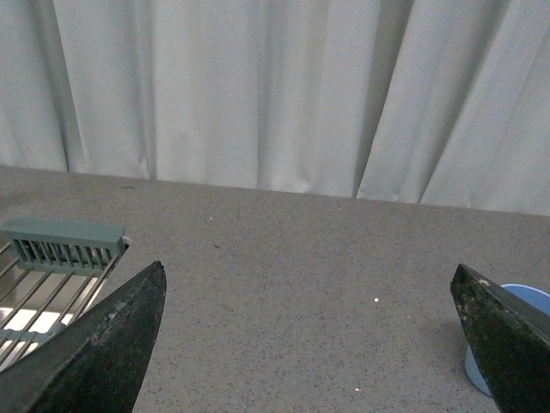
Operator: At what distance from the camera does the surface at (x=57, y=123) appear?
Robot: It's roughly 65.6 cm from the lens.
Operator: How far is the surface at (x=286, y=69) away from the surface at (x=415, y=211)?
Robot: 35.1 cm or so.
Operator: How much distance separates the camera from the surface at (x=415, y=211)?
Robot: Roughly 64.8 cm.
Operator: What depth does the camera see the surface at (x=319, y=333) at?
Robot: The camera is 41.1 cm from the surface at (x=319, y=333).
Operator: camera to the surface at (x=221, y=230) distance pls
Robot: It's 56.8 cm away.
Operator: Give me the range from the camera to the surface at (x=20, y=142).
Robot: 67.0 cm, roughly.
